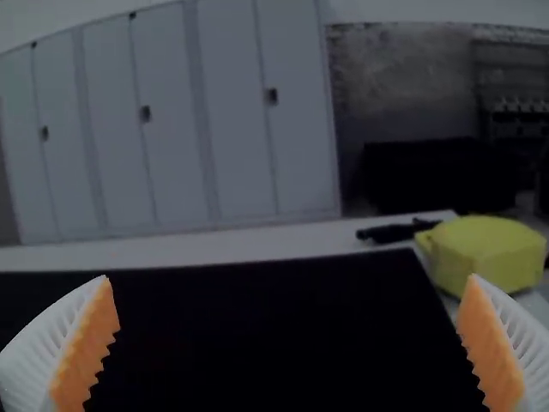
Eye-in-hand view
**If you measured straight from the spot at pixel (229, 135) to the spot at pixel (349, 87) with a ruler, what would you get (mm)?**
About 1021 mm

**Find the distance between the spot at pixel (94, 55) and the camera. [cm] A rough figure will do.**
About 321 cm

